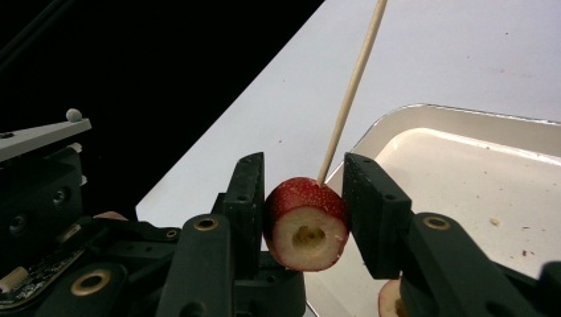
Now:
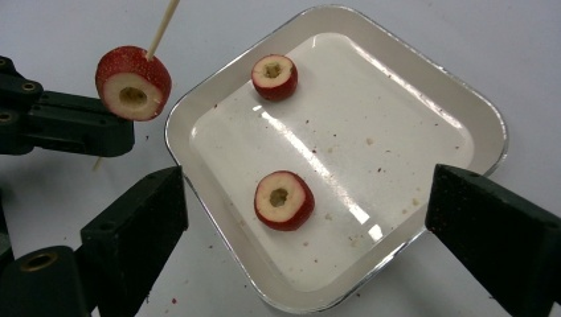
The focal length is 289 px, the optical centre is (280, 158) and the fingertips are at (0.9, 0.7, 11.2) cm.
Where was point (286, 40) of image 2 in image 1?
[368, 150]
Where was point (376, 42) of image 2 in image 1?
[458, 123]
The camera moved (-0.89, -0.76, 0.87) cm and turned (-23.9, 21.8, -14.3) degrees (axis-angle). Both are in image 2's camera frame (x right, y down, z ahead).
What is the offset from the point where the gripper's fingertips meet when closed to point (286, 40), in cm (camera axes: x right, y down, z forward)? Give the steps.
In image 1: (368, 150)
Lens distortion: small
Corrected for the turn = (368, 150) rotated by (23.9, -21.8, 14.3) degrees = (273, 33)
Shift in x = 273 - 286 = -13 px
Pixels from centre = 273 - 280 = -7 px
Depth = (focal length · move right - pixels from centre · move ahead) / shift = (289 · (-0.89) - (-7) · 0.87) / (-13) = (-257.21 - (-6.09)) / (-13) = -251.12 / (-13) = 19.3 cm
Right of the camera = (x - centre x) · depth / focal length = (286 - 280) · 19.3 / 289 = 0.4 cm
Down from the camera = (y - centre y) · depth / focal length = (40 - 158) · 19.3 / 289 = -7.9 cm
From the fingertips = (right, down, depth) - fingertips = (0.4, -7.9, 19.3) - (0.9, 0.7, 11.2) = (-0.5, -8.6, 8.1) cm
If I closed now, would that point be between the fingertips? no
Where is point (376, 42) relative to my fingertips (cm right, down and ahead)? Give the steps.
In image 1: (458, 123)
Lens distortion: small
Corrected for the turn = (458, 123) rotated by (23.9, -21.8, 14.3) degrees = (358, 35)
Shift in x = 358 - 376 = -18 px
Pixels from centre = 358 - 280 = 78 px
Depth = (focal length · move right - pixels from centre · move ahead) / shift = (289 · (-0.89) - 78 · 0.87) / (-18) = (-257.21 - 67.86) / (-18) = -325.07 / (-18) = 18.1 cm
Right of the camera = (x - centre x) · depth / focal length = (376 - 280) · 18.1 / 289 = 6.0 cm
Down from the camera = (y - centre y) · depth / focal length = (42 - 158) · 18.1 / 289 = -7.3 cm
From the fingertips = (right, down, depth) - fingertips = (6.0, -7.3, 18.1) - (0.9, 0.7, 11.2) = (5.1, -8.0, 6.9) cm
If I closed now, would that point be between the fingertips? no
